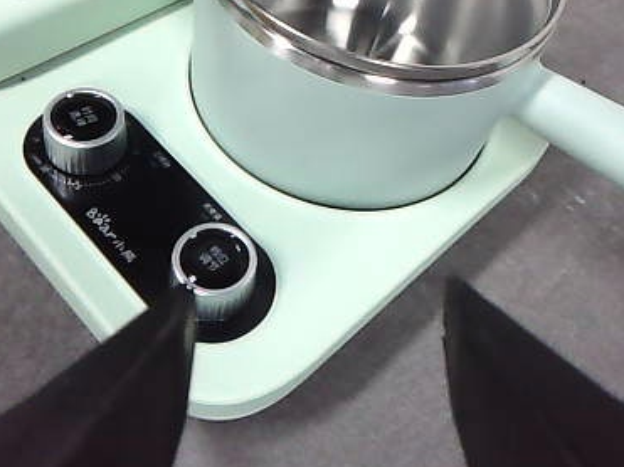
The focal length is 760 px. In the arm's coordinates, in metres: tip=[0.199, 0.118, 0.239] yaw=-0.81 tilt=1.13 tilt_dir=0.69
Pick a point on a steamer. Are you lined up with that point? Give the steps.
Steamer: at (338, 111)
Spot straight below the gripper: below the picture
Offset right in the picture ≈ 0.021 m
Offset up in the picture ≈ 0.136 m
Picture right, in the arm's axes = (cos(yaw), sin(yaw)) = (cos(-0.81), sin(-0.81)) = (0.689, -0.724)
Picture up, in the arm's axes = (-sin(yaw), cos(yaw)) = (0.724, 0.689)
Move = offset right * picture right + offset up * picture up = 0.021 * (0.689, -0.724) + 0.136 * (0.724, 0.689) = (0.113, 0.079) m
New position = tip + move = (0.199, 0.118) + (0.113, 0.079) = (0.312, 0.197) m
Length of the move = sqrt(0.113^2 + 0.079^2) = 0.138 m
Lined up (within 0.02 m)? 0.138 >= 0.02, so no
